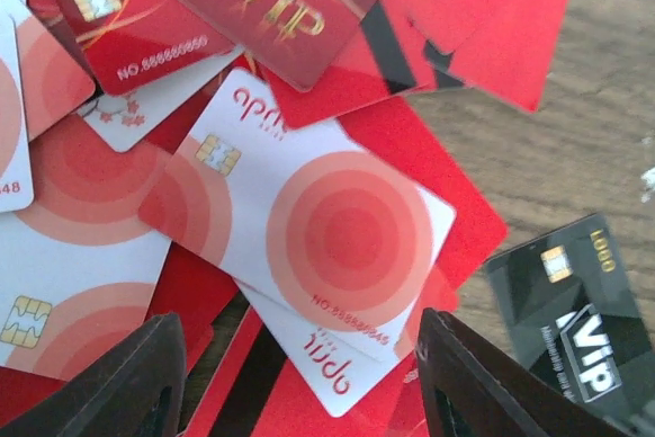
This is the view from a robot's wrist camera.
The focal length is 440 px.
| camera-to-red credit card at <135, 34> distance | 13 cm |
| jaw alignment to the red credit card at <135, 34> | 5 cm left and 6 cm up |
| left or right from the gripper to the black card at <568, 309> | right |
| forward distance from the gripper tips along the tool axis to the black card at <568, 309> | 5 cm |
